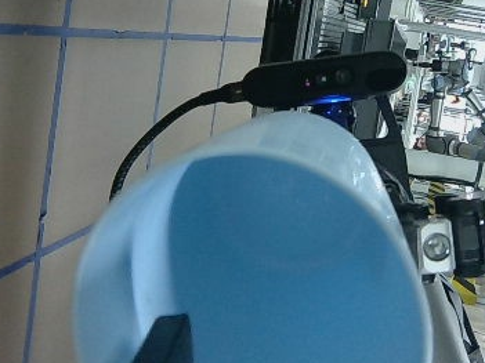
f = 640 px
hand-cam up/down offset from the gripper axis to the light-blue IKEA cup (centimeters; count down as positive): -0.7
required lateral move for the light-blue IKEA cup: left
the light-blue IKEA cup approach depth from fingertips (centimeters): 4.4
